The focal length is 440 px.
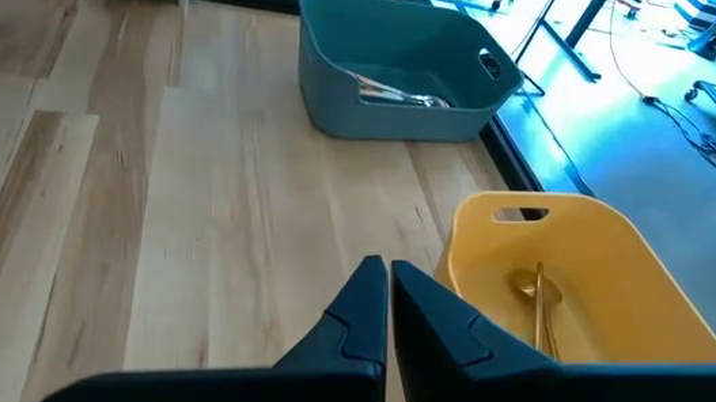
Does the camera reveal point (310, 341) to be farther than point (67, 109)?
No

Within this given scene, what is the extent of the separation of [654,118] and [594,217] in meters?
2.876

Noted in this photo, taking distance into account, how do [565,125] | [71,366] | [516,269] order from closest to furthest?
[71,366] < [516,269] < [565,125]

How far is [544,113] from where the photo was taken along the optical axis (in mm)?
2338

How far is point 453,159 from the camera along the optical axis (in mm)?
437

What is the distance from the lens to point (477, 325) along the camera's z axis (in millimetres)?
70

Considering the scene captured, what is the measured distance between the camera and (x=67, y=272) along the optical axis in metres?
0.262

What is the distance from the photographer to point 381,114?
1.283ft

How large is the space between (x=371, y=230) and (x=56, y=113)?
0.263 metres

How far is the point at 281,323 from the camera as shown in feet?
0.911

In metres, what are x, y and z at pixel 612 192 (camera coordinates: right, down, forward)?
(1.169, -0.041, 2.019)

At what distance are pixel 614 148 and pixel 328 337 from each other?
8.559ft

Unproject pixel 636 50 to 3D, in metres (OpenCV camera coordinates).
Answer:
(2.081, -1.123, 3.266)

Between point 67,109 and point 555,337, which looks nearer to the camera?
point 555,337

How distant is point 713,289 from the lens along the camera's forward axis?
1765 millimetres

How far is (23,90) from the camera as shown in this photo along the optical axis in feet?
1.136

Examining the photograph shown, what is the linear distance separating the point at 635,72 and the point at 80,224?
351.8 cm

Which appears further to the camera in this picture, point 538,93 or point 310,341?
point 538,93

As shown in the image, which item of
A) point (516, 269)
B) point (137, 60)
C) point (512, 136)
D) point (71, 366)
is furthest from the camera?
point (512, 136)

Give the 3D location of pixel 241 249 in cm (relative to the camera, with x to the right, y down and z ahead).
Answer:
(-8.1, 3.3, 30.6)

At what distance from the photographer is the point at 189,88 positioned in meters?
0.402

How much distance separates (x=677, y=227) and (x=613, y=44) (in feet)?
6.130

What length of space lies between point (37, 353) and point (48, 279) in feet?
0.150
